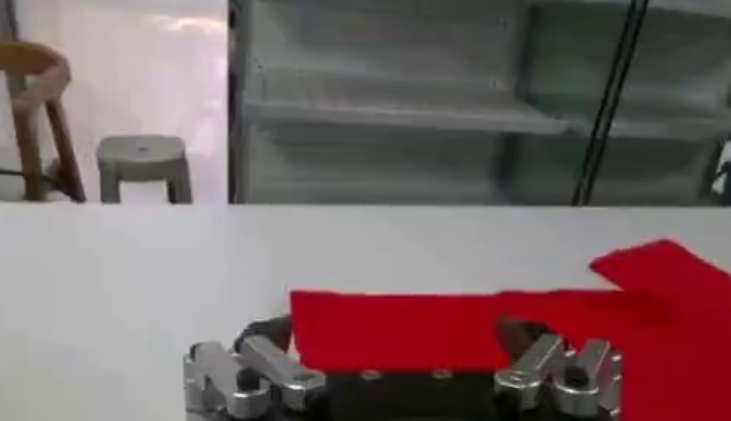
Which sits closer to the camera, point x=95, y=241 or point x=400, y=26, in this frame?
point x=95, y=241
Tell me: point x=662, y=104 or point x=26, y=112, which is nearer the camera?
point x=26, y=112
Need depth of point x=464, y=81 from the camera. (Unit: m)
1.66
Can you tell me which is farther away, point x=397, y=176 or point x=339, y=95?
point x=397, y=176
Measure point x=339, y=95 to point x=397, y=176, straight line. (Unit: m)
0.44
